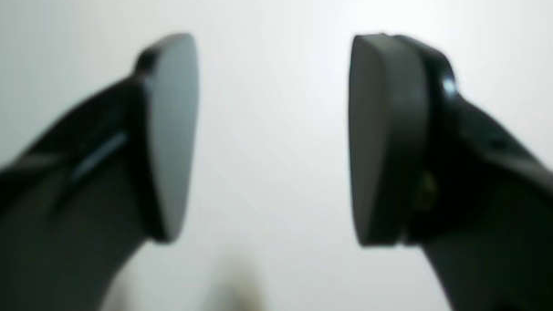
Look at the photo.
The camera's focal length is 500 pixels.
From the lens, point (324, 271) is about 21.1 cm away.
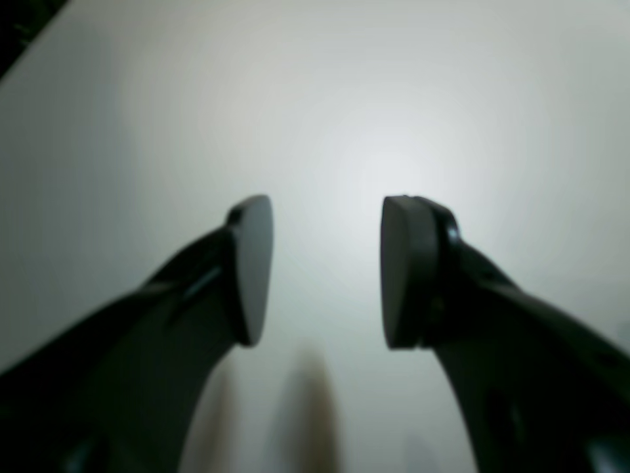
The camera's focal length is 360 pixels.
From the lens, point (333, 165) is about 23.1 cm away.
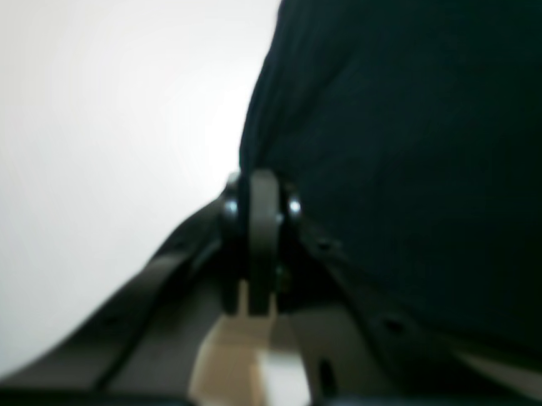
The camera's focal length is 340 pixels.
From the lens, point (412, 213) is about 16.2 cm away.
